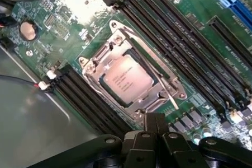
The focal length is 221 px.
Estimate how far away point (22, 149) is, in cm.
20.4
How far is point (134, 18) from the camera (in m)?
0.200
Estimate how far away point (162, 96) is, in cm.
22.1
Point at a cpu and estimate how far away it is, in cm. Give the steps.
Pixel: (127, 79)
Opposite edges: (113, 64), (143, 95)
Size in pixels = √((143 − 113)² + (95 − 64)²) = 43 px
Actual size ≈ 4.4 cm
Depth = focal length × actual size / size in pixels = 221 × 4.4 / 43 = 22.6 cm
